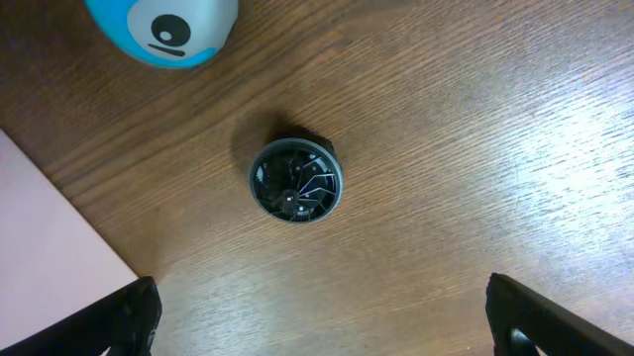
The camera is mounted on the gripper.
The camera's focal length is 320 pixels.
in-plane offset from the gripper axis to the blue toy near column 170, row 33: 0.055 meters to the left and 0.071 meters up.
Euclidean distance to the black round disc toy near column 295, row 177 from fingertips: 0.086 meters.
gripper advance to level with the blue toy near column 170, row 33: 0.061 meters.
